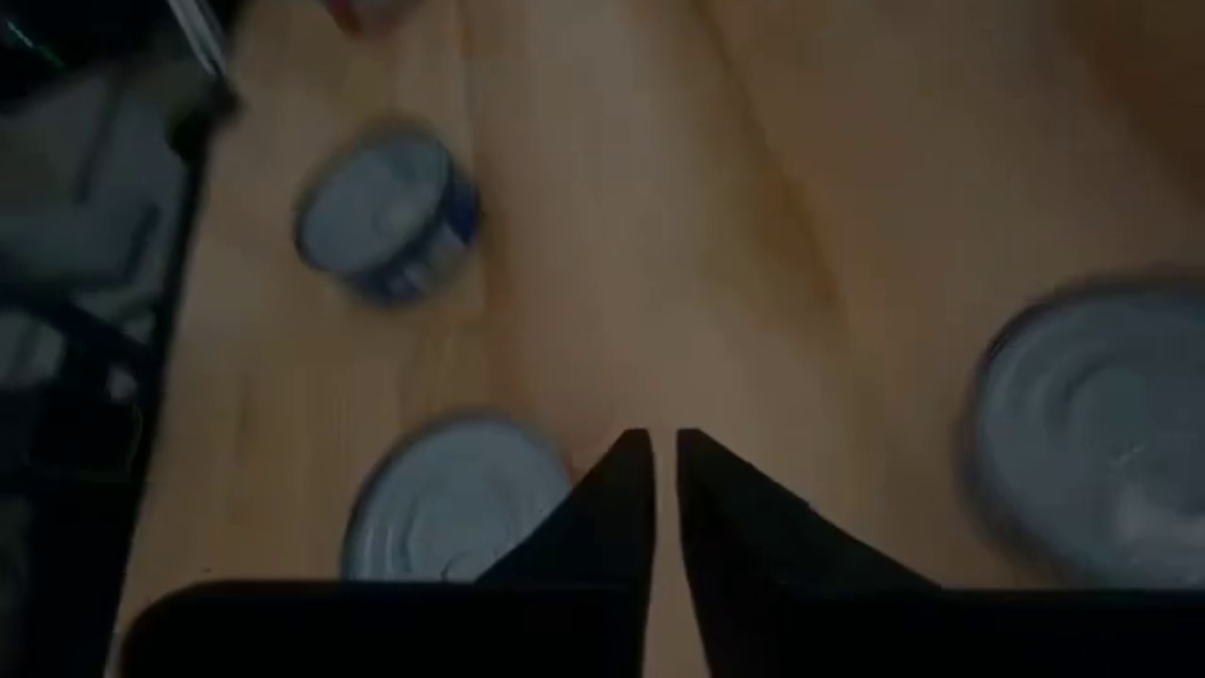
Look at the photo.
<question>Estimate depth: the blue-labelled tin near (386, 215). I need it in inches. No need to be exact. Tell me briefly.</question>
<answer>From the lens, the blue-labelled tin near (386, 215) is about 11 in away.</answer>
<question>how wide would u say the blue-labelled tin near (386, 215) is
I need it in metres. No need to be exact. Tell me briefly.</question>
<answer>Edge to edge, the blue-labelled tin near (386, 215) spans 0.07 m.</answer>
